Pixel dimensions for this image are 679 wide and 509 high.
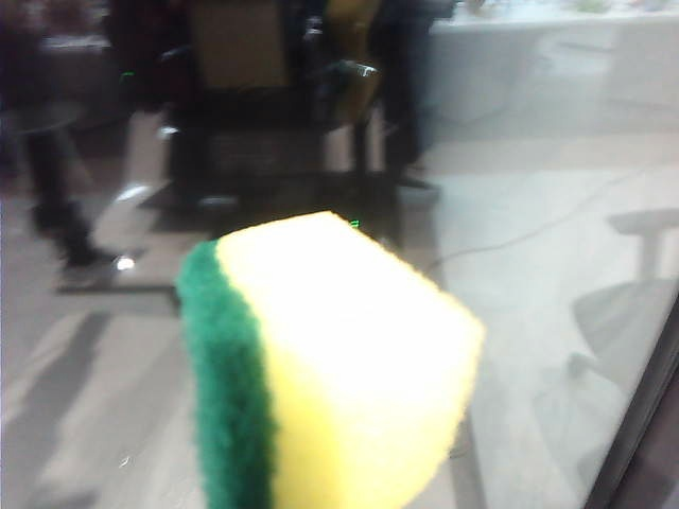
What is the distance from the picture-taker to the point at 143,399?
0.791m

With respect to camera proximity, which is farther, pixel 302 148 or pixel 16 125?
pixel 302 148

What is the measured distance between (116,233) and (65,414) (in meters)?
0.497

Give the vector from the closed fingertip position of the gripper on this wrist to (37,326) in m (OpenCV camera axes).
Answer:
(-0.594, 0.106, 0.854)

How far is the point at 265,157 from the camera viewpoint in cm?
128.8

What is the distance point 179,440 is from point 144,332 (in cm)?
26.8

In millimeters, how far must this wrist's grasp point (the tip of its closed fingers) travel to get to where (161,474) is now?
693

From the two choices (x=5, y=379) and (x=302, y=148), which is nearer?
(x=5, y=379)

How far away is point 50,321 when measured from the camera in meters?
0.959

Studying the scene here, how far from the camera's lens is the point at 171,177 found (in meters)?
1.337

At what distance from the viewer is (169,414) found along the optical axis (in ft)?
2.510

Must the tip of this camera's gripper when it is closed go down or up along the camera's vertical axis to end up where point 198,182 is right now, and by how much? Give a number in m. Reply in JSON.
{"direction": "up", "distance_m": 0.219}

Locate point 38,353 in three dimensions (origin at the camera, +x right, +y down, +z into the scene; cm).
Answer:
(-56.2, 18.5, 88.8)

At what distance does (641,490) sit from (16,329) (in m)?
1.045

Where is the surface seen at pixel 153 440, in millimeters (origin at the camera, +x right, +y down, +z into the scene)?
(-288, 282, 728)

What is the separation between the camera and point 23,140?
912 mm

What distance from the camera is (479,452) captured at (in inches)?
26.80

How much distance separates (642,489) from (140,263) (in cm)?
97.4

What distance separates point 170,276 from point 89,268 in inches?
7.57

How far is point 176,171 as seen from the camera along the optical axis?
133.5 centimetres

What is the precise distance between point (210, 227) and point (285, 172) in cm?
26.8

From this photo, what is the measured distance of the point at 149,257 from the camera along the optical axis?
107.3 centimetres

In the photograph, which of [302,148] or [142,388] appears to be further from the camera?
[302,148]

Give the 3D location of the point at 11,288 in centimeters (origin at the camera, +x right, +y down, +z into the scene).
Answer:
(-72.9, 7.8, 105.6)
